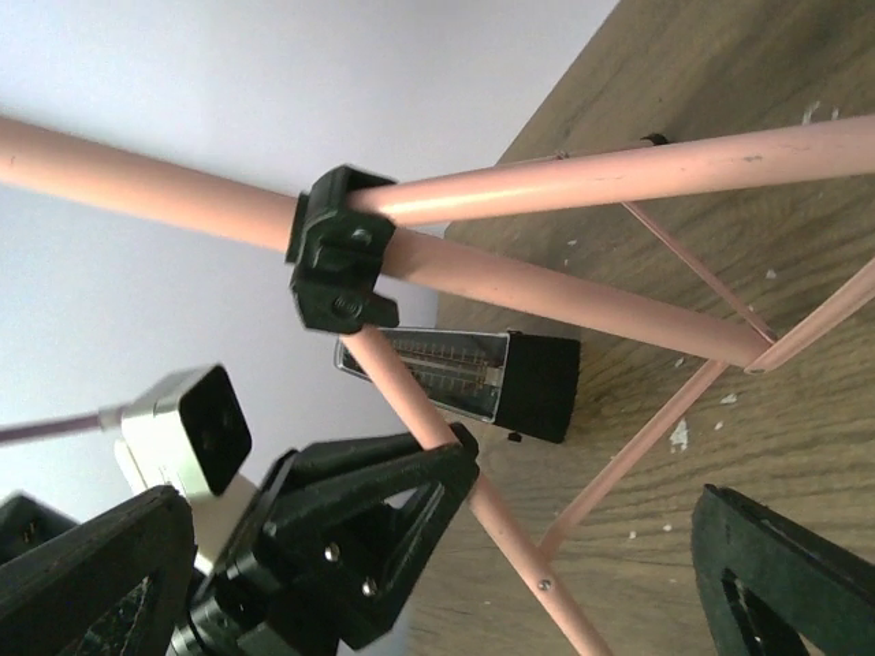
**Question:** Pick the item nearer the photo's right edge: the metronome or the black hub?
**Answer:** The metronome.

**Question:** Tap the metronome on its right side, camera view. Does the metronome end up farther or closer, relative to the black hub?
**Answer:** Closer.

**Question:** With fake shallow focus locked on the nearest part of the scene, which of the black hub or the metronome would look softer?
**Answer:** The metronome.

